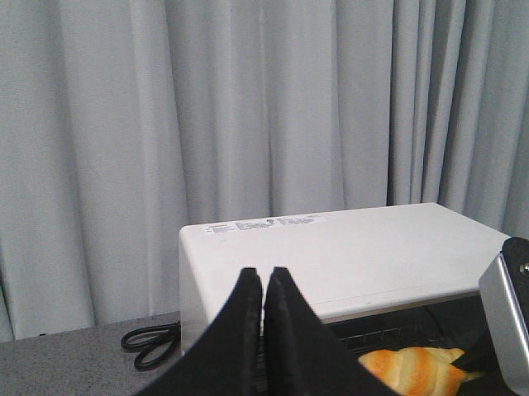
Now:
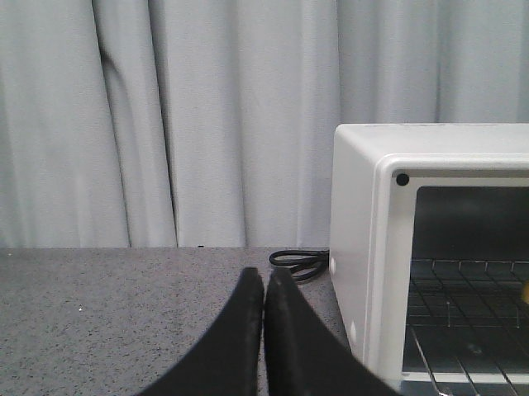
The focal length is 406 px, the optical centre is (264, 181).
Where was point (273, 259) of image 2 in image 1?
[125, 342]
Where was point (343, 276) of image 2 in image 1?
hidden
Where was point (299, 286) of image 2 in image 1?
[154, 370]
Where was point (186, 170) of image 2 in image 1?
[16, 259]
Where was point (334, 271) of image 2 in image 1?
hidden
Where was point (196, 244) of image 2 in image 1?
[36, 333]
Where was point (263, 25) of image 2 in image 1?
[96, 103]
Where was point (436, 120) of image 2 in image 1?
[270, 181]
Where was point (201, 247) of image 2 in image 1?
[43, 335]
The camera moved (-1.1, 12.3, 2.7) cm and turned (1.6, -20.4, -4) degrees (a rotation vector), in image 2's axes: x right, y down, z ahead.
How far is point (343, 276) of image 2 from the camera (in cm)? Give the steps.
Same point in image 1: hidden, so can't triangulate
Estimated depth: about 38.6 cm
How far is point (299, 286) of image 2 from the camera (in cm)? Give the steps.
Same point in image 1: (154, 370)
Lens distortion: small
Without the rotation = (154, 370) rotated by (-1.6, 20.4, 4) degrees = (288, 374)
Parallax in y = 374 - 286 = 88 px
Pixels from centre = 374 - 181 = 193 px
Depth = (focal length * move down - pixels from centre * move ahead) / parallax = (406 * 12.3 - 193 * 2.7) / 88 = (4993.8 - 521.1) / 88 = 4472.7 / 88 = 50.8 cm
